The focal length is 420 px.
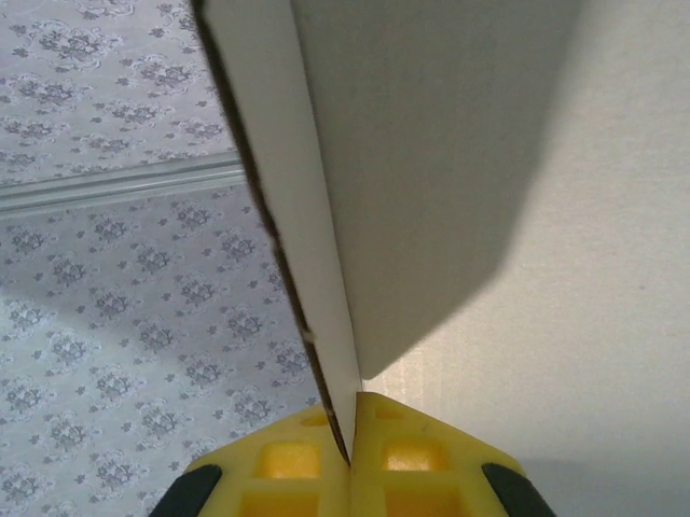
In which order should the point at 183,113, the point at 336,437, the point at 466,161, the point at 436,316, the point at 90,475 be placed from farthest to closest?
1. the point at 90,475
2. the point at 183,113
3. the point at 436,316
4. the point at 466,161
5. the point at 336,437

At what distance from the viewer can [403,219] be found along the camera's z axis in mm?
99

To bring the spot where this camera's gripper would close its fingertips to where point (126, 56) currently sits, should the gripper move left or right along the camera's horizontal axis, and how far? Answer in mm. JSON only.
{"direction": "left", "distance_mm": 221}

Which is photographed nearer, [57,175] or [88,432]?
[88,432]

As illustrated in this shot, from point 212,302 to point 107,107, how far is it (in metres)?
0.284

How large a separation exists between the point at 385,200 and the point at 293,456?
55 mm

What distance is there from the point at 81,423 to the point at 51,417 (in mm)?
45

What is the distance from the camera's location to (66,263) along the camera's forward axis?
2.082ft

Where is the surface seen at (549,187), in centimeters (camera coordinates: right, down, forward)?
(4.8, -1.7, 9.8)

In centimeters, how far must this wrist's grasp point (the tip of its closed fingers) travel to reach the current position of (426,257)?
4.3

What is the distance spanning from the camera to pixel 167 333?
60.5 cm

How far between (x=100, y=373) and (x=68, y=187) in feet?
0.932

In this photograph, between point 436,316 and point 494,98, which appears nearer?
point 494,98

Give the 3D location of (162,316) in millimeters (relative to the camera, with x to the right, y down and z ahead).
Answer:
(-269, 83, 611)

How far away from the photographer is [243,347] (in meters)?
0.597

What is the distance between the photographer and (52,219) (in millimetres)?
651

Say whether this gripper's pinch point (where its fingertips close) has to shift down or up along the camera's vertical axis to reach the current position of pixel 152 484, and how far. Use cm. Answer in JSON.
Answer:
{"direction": "down", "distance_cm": 26.7}

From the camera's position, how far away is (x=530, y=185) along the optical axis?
9.7 cm

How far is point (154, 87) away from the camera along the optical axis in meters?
0.467

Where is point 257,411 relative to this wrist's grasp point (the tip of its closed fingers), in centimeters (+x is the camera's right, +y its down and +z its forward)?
(-12.4, 17.5, 48.2)

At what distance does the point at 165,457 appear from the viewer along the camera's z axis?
0.567 meters

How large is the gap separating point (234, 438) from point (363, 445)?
0.564m

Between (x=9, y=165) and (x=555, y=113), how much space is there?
71.3cm

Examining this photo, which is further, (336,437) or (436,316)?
(436,316)

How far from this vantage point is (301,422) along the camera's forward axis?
0.257 feet

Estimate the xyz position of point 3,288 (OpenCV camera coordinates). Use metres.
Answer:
(-0.518, 0.044, 0.629)

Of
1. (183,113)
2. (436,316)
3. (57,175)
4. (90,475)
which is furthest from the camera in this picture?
(57,175)
